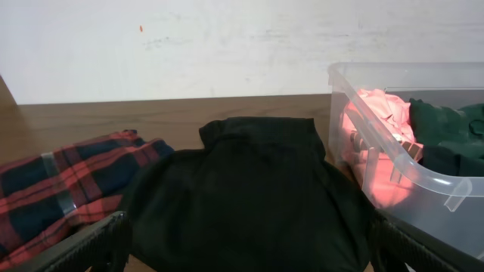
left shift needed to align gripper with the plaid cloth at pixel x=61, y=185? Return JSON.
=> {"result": true}
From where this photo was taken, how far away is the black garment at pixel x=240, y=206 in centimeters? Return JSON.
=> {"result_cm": 25.2}
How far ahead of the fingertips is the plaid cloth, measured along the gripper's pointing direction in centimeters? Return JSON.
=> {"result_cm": 15.6}
